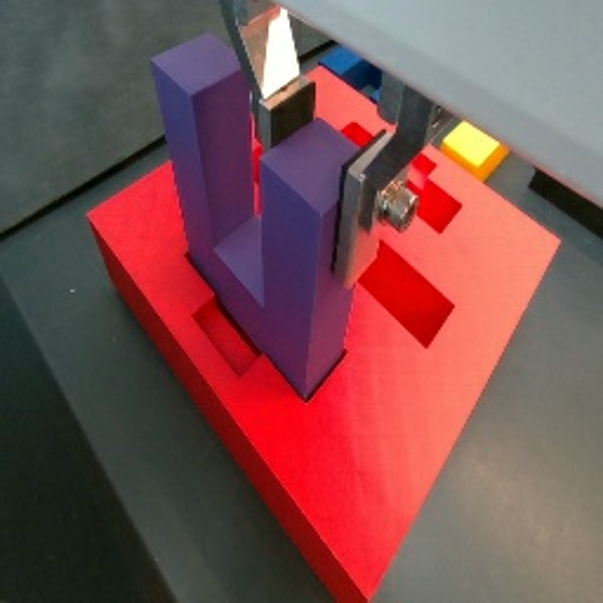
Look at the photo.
**the camera and the surface at (455, 222) more than 20 centimeters apart?
[1] Yes
[2] No**
[1] Yes

**i need the depth for the surface at (147, 373)
[1] 6 centimeters
[2] 3 centimeters
[3] 13 centimeters
[4] 25 centimeters**
[4] 25 centimeters

**Camera-wise, the surface at (517, 434) or the surface at (199, 345), which is closer?
[1] the surface at (517, 434)
[2] the surface at (199, 345)**
[2] the surface at (199, 345)

**The surface at (514, 571) — depth?
[1] 21 centimeters
[2] 12 centimeters**
[1] 21 centimeters

**Which one is deeper in the image, the surface at (411, 387) or the surface at (479, 213)?
[1] the surface at (411, 387)
[2] the surface at (479, 213)**
[2] the surface at (479, 213)

